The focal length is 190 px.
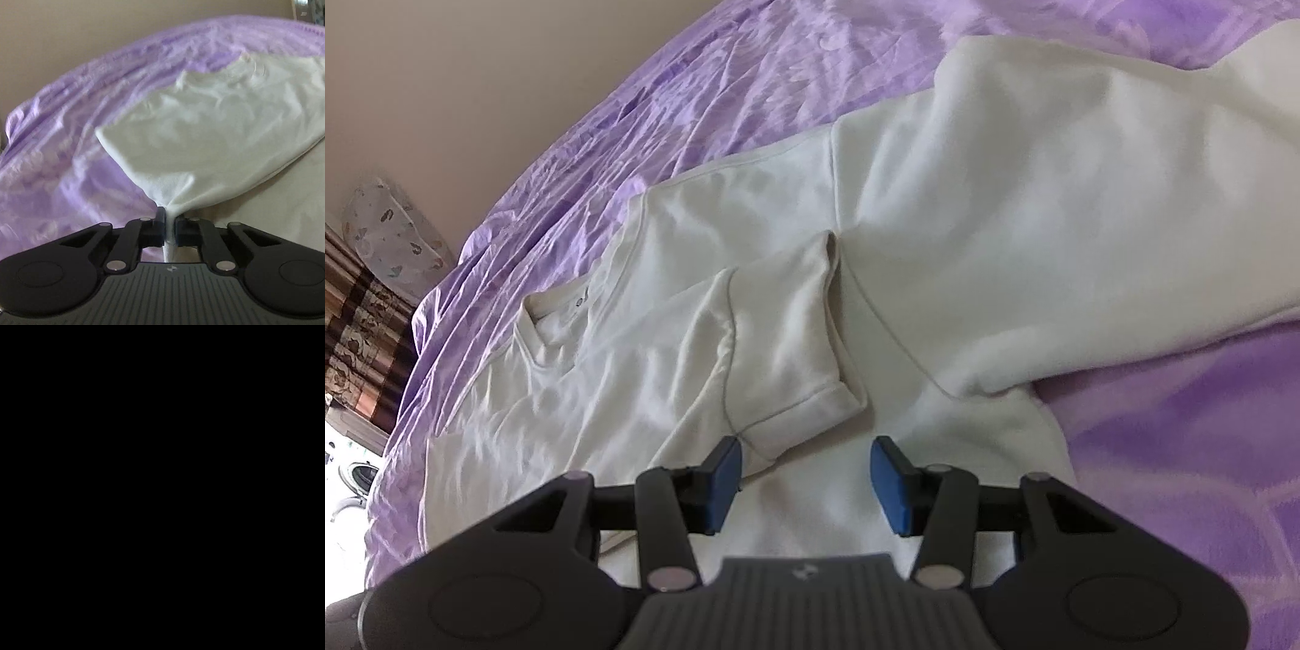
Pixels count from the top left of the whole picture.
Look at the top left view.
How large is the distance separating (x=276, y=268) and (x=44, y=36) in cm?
194.6

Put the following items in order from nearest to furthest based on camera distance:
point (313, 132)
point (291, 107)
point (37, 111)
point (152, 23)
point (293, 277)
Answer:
point (293, 277), point (313, 132), point (291, 107), point (37, 111), point (152, 23)

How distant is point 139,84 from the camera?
16.66 inches

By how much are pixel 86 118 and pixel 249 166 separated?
0.334 metres

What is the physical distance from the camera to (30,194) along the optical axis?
24.7cm

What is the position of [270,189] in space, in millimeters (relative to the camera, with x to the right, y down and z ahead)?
(111, 28, 163)

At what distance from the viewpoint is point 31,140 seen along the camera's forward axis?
37.1cm

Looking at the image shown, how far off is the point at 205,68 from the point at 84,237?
17.27 inches

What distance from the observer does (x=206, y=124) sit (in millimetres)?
255

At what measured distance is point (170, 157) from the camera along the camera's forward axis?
0.702 ft

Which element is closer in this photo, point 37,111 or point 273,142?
point 273,142

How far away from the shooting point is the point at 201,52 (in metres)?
0.495

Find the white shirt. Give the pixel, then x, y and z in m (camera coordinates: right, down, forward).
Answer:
(211,130), at (0.067, -0.045, 0.245)

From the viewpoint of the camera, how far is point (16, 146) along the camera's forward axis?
1.281ft

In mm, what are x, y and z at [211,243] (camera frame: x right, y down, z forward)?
(22, 36, 73)

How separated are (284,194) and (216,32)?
835 mm

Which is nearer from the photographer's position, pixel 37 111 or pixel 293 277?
pixel 293 277

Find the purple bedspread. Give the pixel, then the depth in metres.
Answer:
[46, 175], 0.275 metres

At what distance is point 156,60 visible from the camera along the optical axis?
0.593 metres
